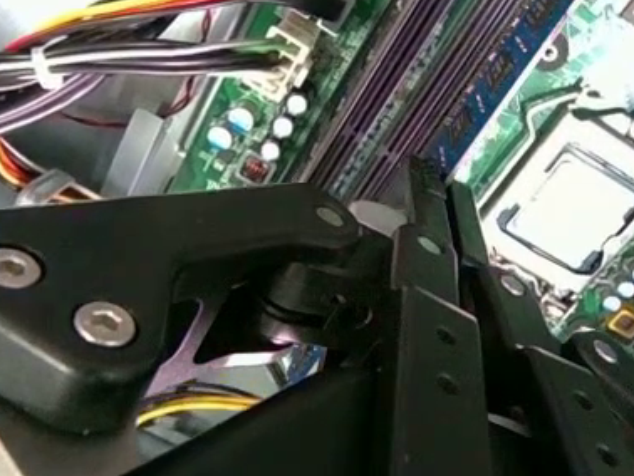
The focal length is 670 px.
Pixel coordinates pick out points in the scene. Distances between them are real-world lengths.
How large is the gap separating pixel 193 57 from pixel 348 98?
0.054m

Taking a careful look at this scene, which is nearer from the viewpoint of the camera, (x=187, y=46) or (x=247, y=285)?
(x=247, y=285)

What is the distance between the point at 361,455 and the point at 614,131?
0.160 meters

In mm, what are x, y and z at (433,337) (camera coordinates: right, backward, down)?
(16, -93, 14)

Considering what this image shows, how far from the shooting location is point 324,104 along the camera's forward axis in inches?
8.00

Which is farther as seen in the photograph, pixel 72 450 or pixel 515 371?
pixel 515 371

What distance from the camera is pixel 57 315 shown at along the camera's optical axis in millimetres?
74

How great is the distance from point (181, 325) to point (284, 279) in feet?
0.063

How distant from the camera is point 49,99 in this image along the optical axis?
0.168 metres

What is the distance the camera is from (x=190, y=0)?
0.496ft

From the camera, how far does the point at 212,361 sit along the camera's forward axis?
108 millimetres

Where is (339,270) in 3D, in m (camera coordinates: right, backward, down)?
(0.004, -0.115, 0.006)

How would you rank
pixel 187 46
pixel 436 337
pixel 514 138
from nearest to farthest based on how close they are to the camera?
pixel 436 337 < pixel 187 46 < pixel 514 138

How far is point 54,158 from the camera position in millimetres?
249

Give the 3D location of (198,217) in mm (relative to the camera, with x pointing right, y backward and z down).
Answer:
(-17, -101, -3)

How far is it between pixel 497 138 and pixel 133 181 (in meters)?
0.127

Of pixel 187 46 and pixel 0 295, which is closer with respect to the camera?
pixel 0 295

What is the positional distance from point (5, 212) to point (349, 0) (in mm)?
117

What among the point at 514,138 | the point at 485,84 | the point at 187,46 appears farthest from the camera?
the point at 514,138

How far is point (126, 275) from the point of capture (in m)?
0.084

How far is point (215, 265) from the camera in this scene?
0.320ft

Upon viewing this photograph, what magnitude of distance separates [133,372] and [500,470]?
4.8cm

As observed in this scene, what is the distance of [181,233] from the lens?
0.316 ft
